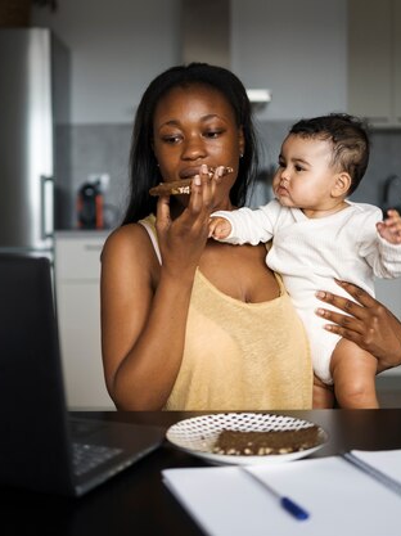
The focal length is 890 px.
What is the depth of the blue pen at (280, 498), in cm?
81.7
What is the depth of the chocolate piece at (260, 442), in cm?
100.4
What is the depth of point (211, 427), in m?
1.071
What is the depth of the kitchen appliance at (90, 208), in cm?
525.4
